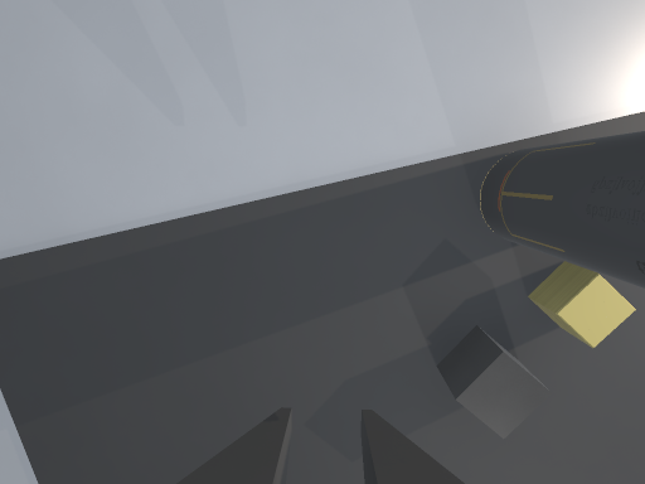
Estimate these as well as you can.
### Camera distance of the spot at pixel x=227, y=425, in inches? Digits only.
9.6

### Relative to the camera, is the cube near x=581, y=303 nearer than the can near x=575, y=203? Reply YES or NO.
NO

### Tell me the distance from the camera to the spot at pixel x=236, y=95. Use inches. Digits only.
8.3

### what is distance of the spot at pixel x=214, y=311 to the camera
Use inches. Digits only.
9.0

